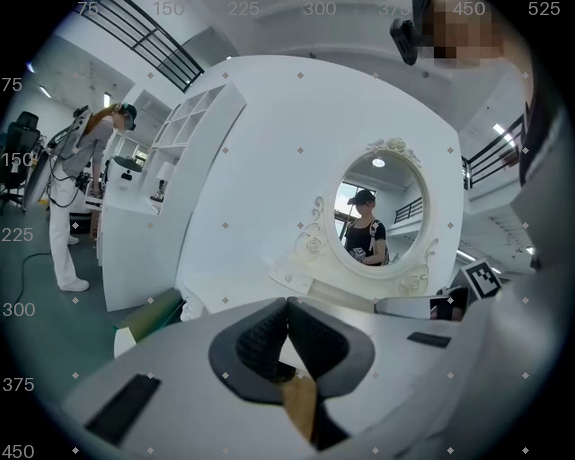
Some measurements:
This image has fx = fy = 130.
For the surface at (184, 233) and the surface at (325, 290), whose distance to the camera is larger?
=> the surface at (184, 233)
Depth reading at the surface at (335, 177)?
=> ~60.3 cm
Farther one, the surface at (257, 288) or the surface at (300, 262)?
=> the surface at (300, 262)
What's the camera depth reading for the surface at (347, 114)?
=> ~62.4 cm
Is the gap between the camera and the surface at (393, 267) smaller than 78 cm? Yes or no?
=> yes
